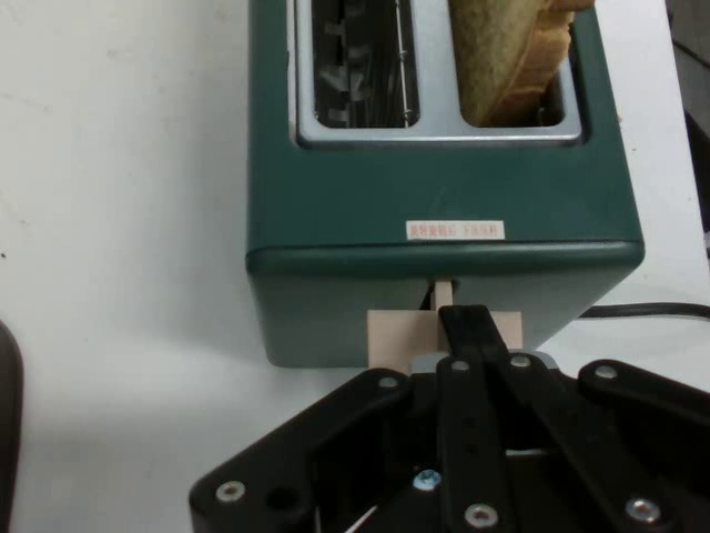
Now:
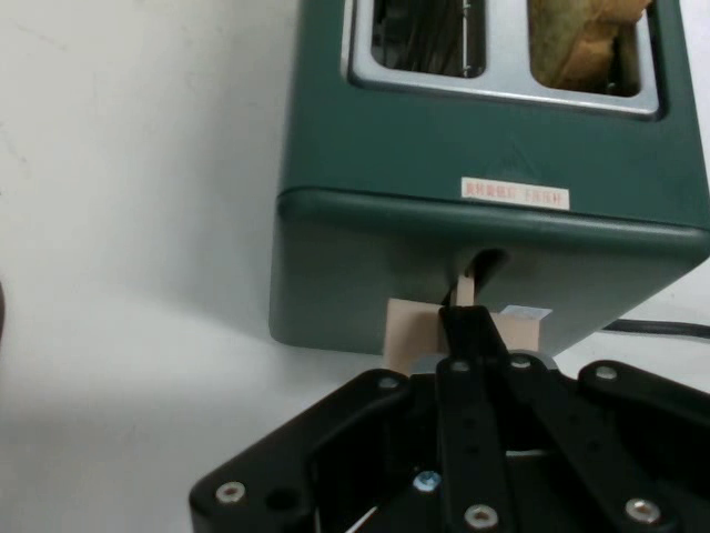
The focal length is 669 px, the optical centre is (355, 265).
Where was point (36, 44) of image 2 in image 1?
[18, 110]
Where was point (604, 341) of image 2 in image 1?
[583, 327]
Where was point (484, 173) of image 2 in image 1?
[425, 215]
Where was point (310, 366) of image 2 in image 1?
[308, 385]
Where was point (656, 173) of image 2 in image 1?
[583, 194]
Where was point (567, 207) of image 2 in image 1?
[503, 236]
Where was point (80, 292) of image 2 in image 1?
[87, 341]
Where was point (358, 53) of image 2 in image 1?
[304, 117]
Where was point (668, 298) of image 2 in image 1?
[641, 279]
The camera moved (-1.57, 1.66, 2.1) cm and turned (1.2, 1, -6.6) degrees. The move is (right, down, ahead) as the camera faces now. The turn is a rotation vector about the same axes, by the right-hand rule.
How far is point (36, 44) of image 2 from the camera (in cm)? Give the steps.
Match in image 1: (18, 110)
Lens distortion: small
Corrected for the turn = (18, 110) rotated by (-1.2, -1, 6.6) degrees = (24, 85)
Parallax in y = 85 − 44 = 41 px
Pixels from centre = 85 − 265 = -180 px
Depth = (focal length × move down − pixels from centre × move ahead) / parallax = (669 × 1.66 − (-180) × 2.1) / 41 = (1110.54 − (-378)) / 41 = 1488.54 / 41 = 36.3 cm
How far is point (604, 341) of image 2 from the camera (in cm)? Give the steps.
Match in image 1: (583, 327)
Lens distortion: small
Corrected for the turn = (583, 327) rotated by (-1.2, -1, 6.6) degrees = (561, 366)
Parallax in x = 561 − 604 = -43 px
Pixels from centre = 561 − 355 = 206 px
Depth = (focal length × move right − pixels from centre × move ahead) / parallax = (669 × (-1.57) − 206 × 2.1) / (-43) = (-1050.33 − 432.6) / (-43) = -1482.93 / (-43) = 34.5 cm
